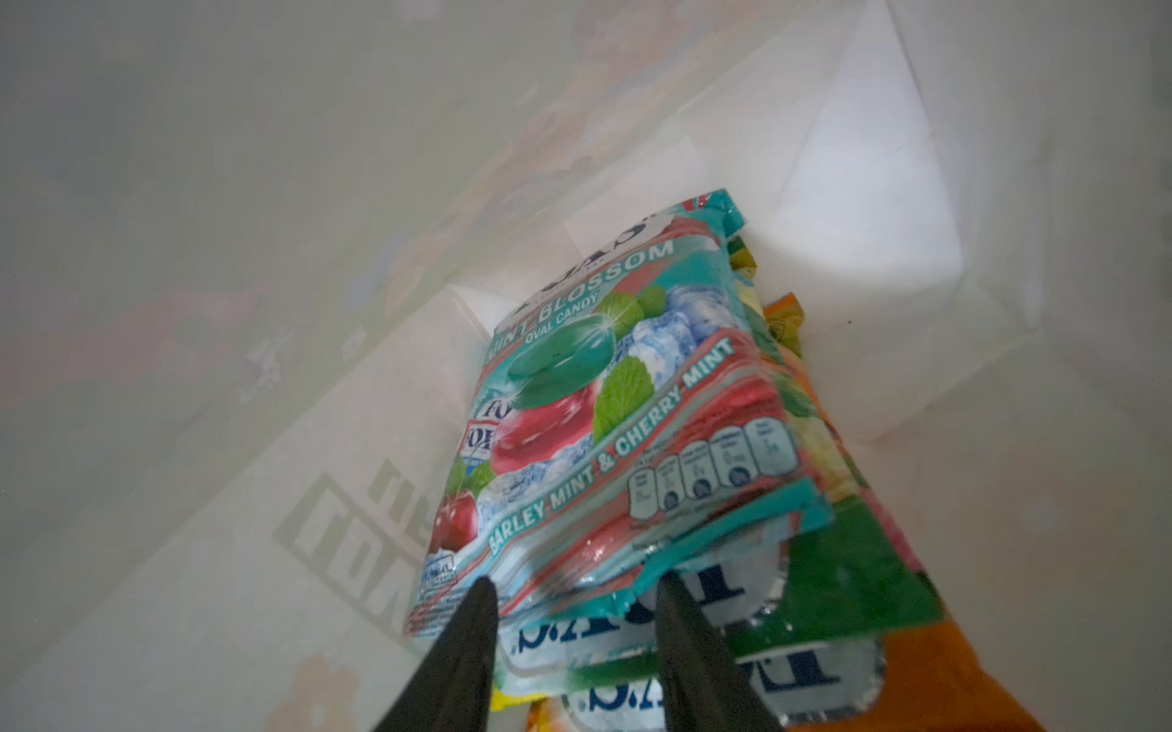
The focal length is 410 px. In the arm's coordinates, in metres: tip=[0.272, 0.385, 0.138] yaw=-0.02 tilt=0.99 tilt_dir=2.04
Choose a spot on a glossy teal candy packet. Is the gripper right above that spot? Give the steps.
Glossy teal candy packet: pixel (621, 406)
Going straight down, the gripper lands at: (607, 589)
Gap right in the picture ≈ 0.003 m
Gap up in the picture ≈ 0.046 m
Picture right, in the arm's axes = (cos(yaw), sin(yaw)) = (cos(-0.02), sin(-0.02)) = (1.000, -0.020)
Picture up, in the arm's axes = (-sin(yaw), cos(yaw)) = (0.020, 1.000)
Move = gap right × picture right + gap up × picture up = 0.003 × (1.000, -0.020) + 0.046 × (0.020, 1.000) = (0.004, 0.046) m
Goal = tip + move = (0.272, 0.385) + (0.004, 0.046) = (0.276, 0.431) m
Length of the move = √(0.004² + 0.046²) = 0.046 m
Lined up (within 0.02 m)? 0.046 ≥ 0.02, so no
